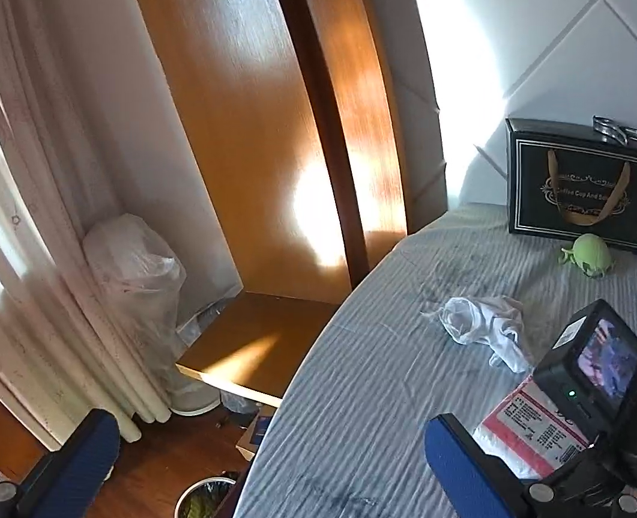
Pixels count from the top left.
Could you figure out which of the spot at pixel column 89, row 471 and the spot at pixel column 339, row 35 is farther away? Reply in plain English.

Between the spot at pixel column 339, row 35 and the spot at pixel column 89, row 471, the one that lies farther from the camera is the spot at pixel column 339, row 35.

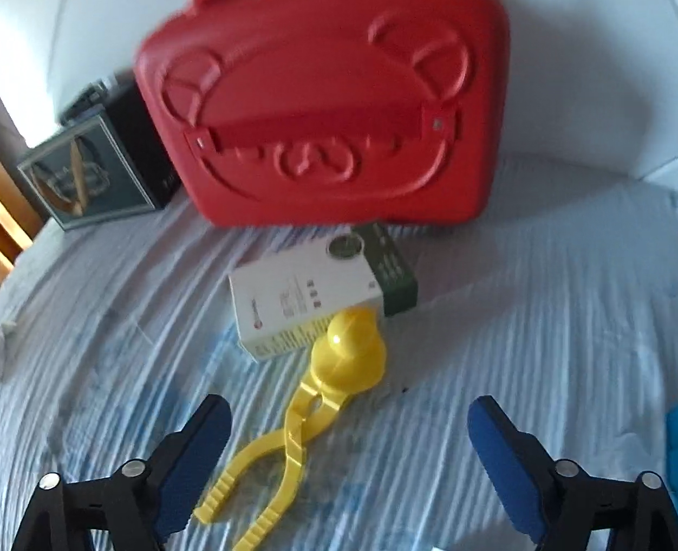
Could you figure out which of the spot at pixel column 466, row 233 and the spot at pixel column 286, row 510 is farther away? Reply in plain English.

Between the spot at pixel column 286, row 510 and the spot at pixel column 466, row 233, the one that lies farther from the camera is the spot at pixel column 466, row 233.

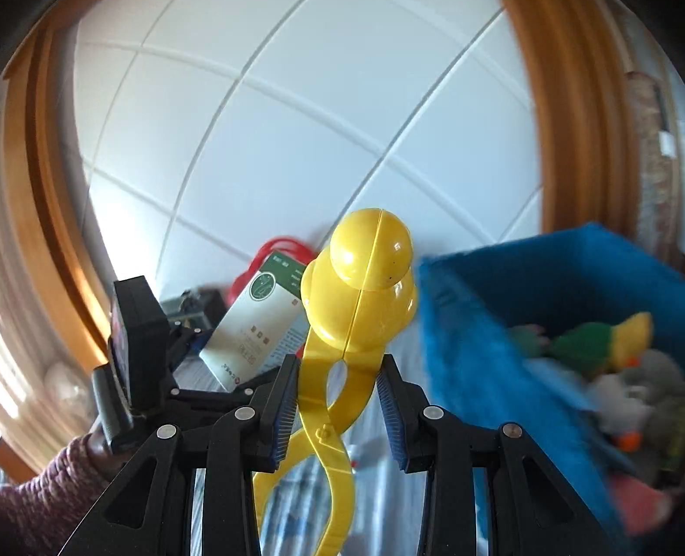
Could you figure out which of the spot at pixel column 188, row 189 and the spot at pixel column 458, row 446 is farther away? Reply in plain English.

Between the spot at pixel column 458, row 446 and the spot at pixel column 188, row 189, the one that lies farther from the camera is the spot at pixel column 188, row 189.

